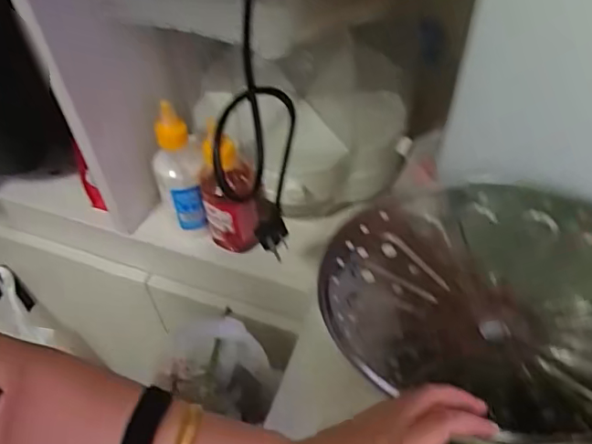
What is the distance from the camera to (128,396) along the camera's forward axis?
1.270 feet

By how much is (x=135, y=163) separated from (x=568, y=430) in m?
0.510

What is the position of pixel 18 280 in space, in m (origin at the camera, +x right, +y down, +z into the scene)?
(-0.422, 0.088, 0.860)

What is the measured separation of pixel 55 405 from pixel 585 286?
36.6 centimetres

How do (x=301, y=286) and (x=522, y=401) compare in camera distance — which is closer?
(x=522, y=401)

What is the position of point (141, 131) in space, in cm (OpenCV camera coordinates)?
(-16.8, -9.9, 61.4)

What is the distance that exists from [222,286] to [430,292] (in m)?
0.312

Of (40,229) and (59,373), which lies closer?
(59,373)

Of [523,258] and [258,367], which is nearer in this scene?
[523,258]

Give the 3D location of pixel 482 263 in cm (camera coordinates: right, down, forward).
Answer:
(13.4, 3.0, 40.6)

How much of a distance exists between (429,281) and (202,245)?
12.07 inches

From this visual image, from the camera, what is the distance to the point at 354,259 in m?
0.451

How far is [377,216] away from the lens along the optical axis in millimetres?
410

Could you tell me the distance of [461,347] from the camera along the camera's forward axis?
1.525ft

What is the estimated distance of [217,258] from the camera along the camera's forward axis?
65.3 cm

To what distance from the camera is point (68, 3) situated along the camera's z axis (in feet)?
1.658

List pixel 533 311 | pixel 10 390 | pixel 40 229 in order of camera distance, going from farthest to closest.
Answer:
pixel 40 229
pixel 533 311
pixel 10 390

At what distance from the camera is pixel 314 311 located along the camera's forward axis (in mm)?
632

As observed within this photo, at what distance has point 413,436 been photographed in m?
0.396

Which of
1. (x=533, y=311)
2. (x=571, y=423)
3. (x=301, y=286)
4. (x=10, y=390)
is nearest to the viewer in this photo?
(x=10, y=390)

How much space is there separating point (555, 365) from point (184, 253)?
1.330 feet

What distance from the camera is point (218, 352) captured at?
63.2 centimetres

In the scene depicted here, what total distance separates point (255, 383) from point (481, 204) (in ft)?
1.234
